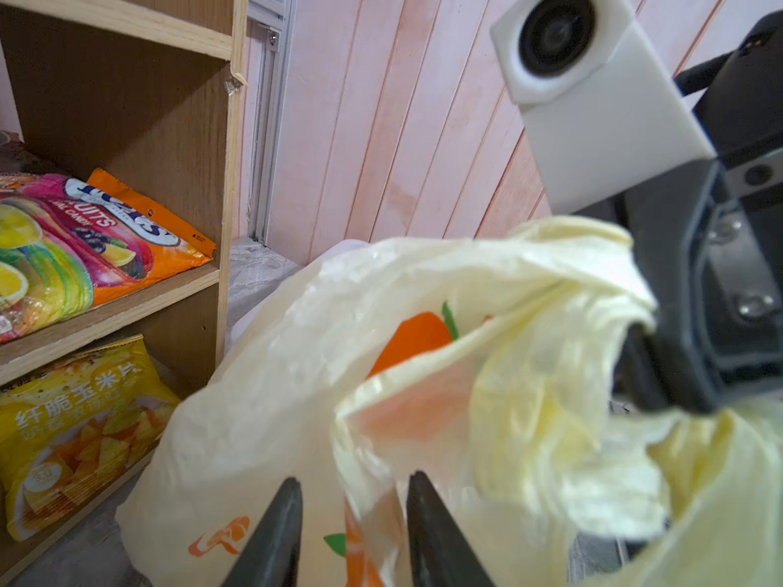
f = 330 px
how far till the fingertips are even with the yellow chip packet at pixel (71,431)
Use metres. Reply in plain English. The gripper's remaining advance to be level with the yellow chip packet at pixel (71,431) is 0.139 metres.
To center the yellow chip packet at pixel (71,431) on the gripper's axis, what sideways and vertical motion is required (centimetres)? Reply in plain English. The sideways and vertical offset from the gripper's axis to the yellow chip packet at pixel (71,431) is 23.0 centimetres to the left and 12.2 centimetres down.
